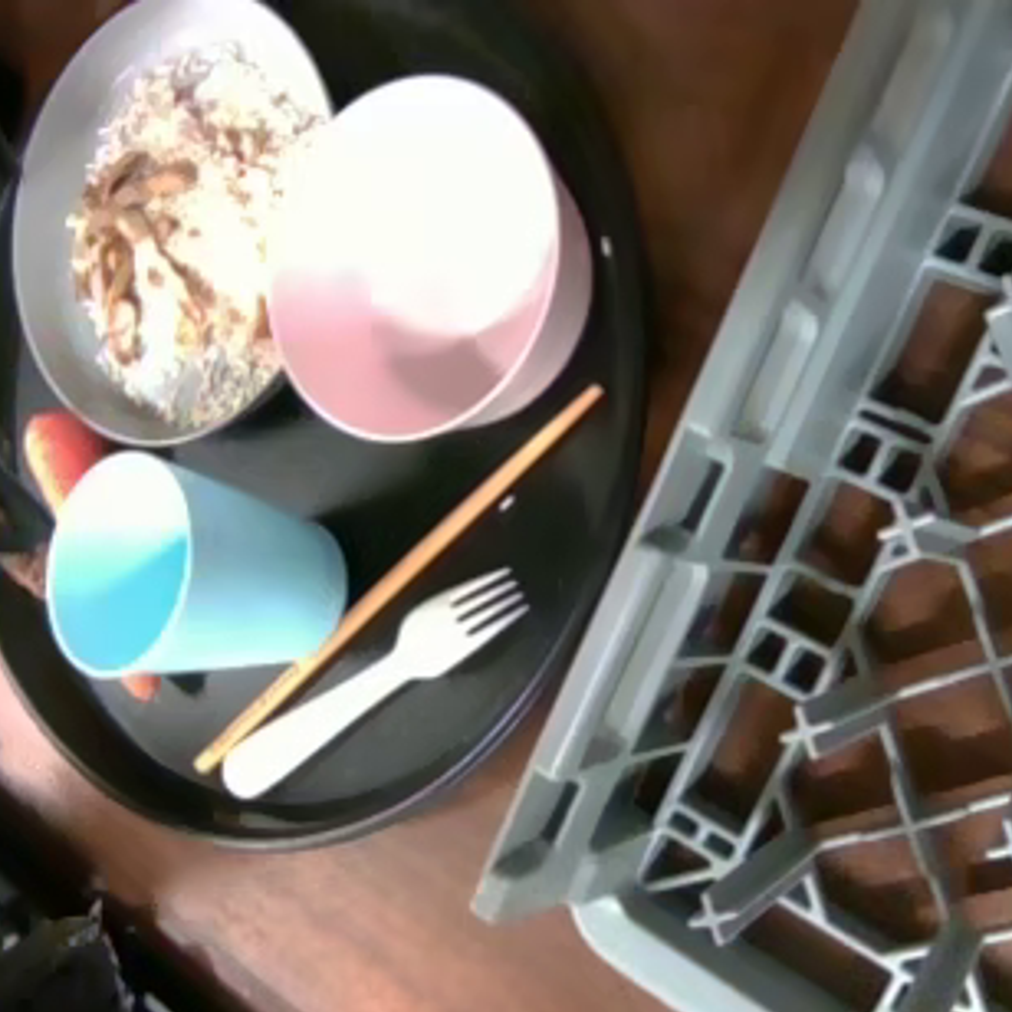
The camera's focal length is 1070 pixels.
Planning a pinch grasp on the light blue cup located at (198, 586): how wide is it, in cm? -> approx. 6.5 centimeters
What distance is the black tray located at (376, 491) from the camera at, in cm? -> approx. 42.4 centimeters
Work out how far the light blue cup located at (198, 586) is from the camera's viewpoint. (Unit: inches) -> approx. 13.6 inches
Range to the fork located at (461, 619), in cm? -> approx. 39.6 centimeters
